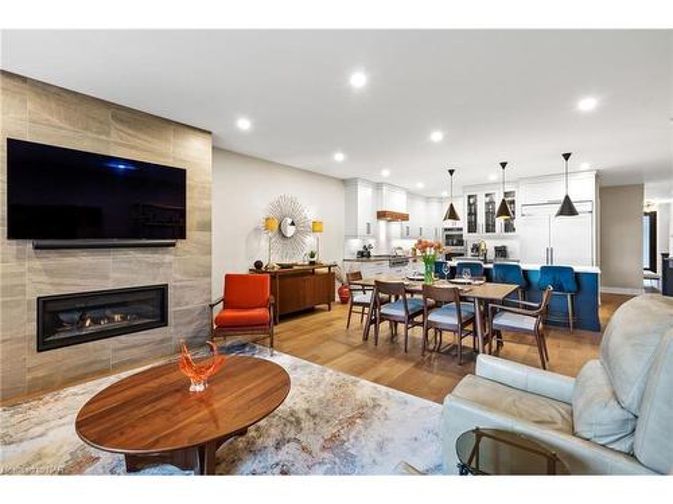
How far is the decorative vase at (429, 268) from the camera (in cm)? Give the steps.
Endpoints: (428, 254), (428, 283)
Physical size ~ 37.6 cm
Size in the image = 283 - 254 = 29 px
Focal length ~ 310 px
Depth = focal length * physical size / size in the image = 310 * 37.6 / 29 = 401.9 cm
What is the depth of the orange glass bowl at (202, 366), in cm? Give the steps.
Endpoints: (206, 342), (206, 387)
Physical size ~ 26.5 cm
Size in the image = 387 - 342 = 45 px
Depth = focal length * physical size / size in the image = 310 * 26.5 / 45 = 182.6 cm
